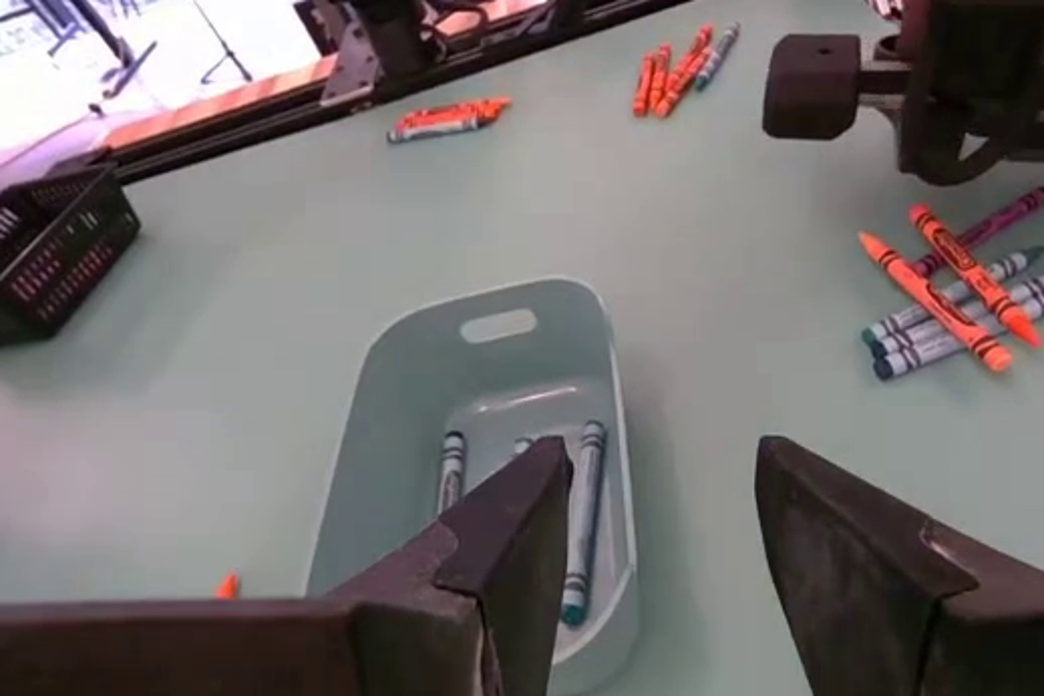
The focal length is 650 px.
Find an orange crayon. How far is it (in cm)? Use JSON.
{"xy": [994, 357], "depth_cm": 25.2}
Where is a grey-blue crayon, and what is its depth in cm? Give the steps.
Pixel: (588, 473)
Edge pixels: (571, 626), (594, 420)
Apparent size = √((594 − 571)² + (626 − 420)²) = 207 px
Physical size ≈ 8.5 cm
Depth = focal length × physical size / apparent size = 650 × 8.5 / 207 = 26.7 cm
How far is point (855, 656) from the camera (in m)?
0.07
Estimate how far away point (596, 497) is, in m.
0.26
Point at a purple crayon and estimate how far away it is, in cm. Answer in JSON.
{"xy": [1030, 202], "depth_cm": 30.9}
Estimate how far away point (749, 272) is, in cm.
33.2
